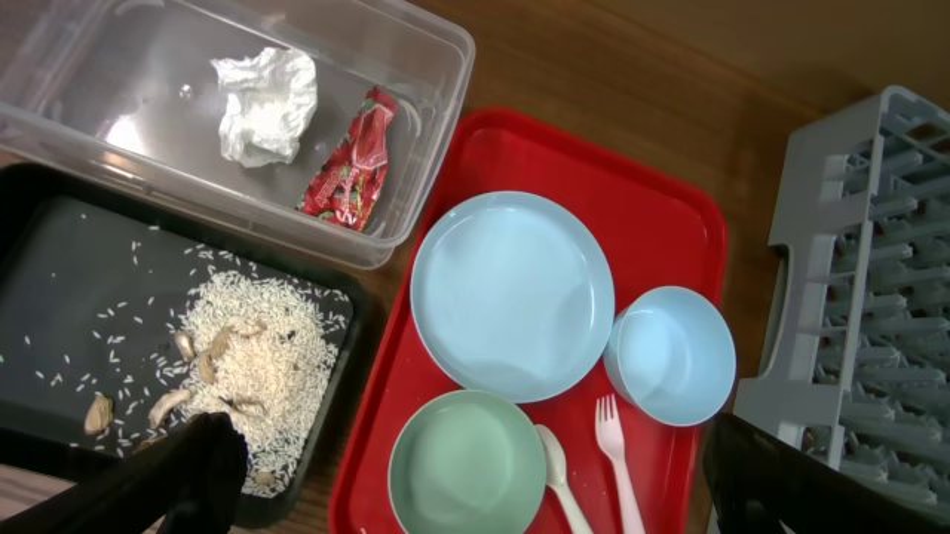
left or right to line up w/ the red wrapper?
Left
left or right to line up w/ the pale blue plate near x=512, y=282?
Right
left or right to line up w/ the tissue near x=264, y=82?
Left
left or right to line up w/ the fork?
Right
How far forward must the end effector still travel before its fingertips come level with the pale blue plate near x=512, y=282? Answer in millimeters.
About 316 millimetres
Could you estimate how far the fork is from the camera? Answer in millimeters.
About 429 millimetres
Teleop check — nudging the hand 200 millimetres forward, would it still be short of the red wrapper?
Yes
would 100 millimetres of forward travel leave the gripper short of the tissue near x=264, y=82
Yes
